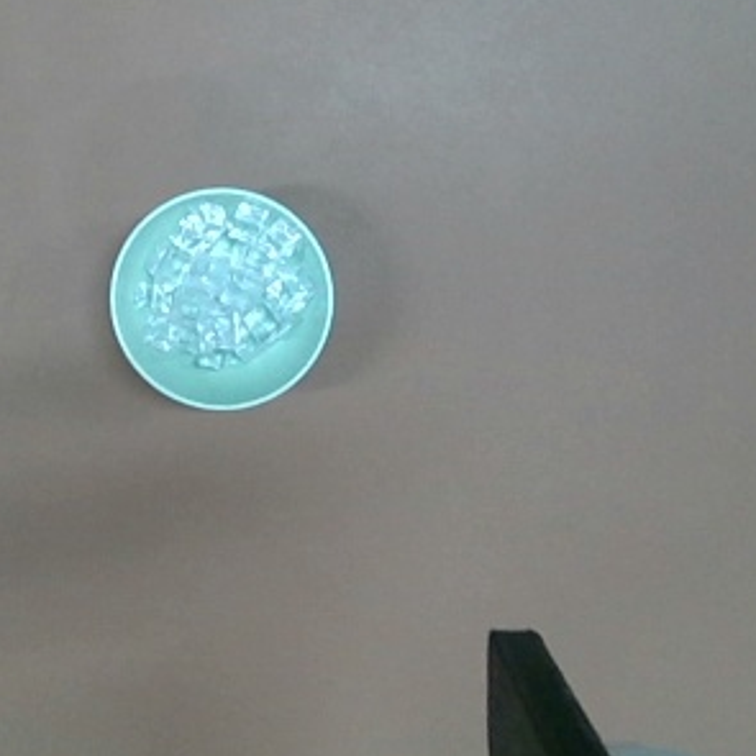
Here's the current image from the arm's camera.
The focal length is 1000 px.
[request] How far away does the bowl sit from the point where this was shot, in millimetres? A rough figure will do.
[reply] 617 millimetres.
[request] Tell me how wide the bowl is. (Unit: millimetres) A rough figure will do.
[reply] 136 millimetres
